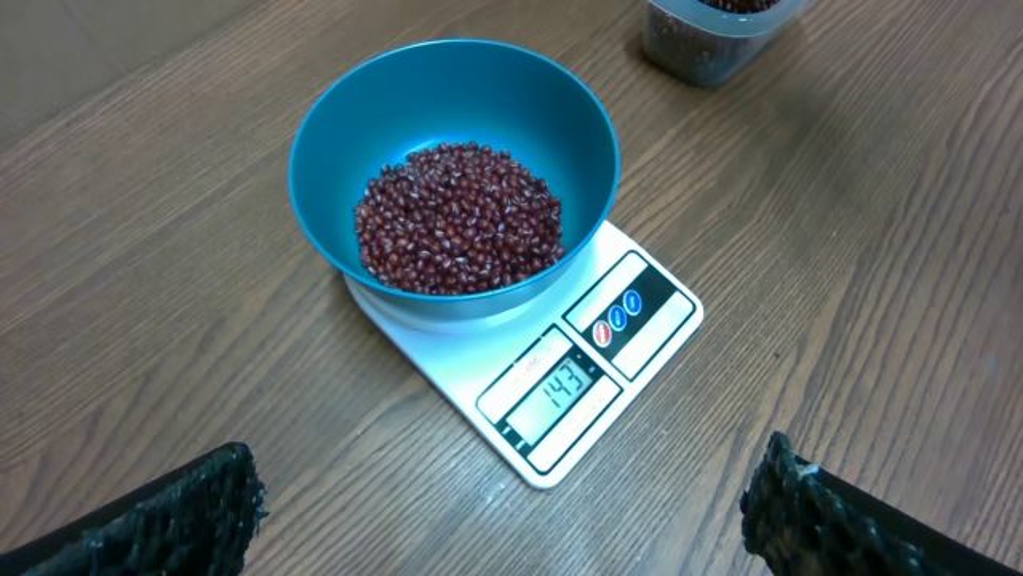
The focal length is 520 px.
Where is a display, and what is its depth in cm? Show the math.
Position in the image: (566, 383)
Edge pixels: (518, 432), (581, 366)
Size in the image = sqrt((581 - 518)^2 + (432 - 366)^2) = 91 px
Real size ≈ 5.2 cm
Depth = focal length * real size / size in the image = 520 * 5.2 / 91 = 29.7 cm
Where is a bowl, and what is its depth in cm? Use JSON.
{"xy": [445, 90], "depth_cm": 32.0}
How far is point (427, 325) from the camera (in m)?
0.29
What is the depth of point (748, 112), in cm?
41.6
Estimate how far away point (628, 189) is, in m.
0.38
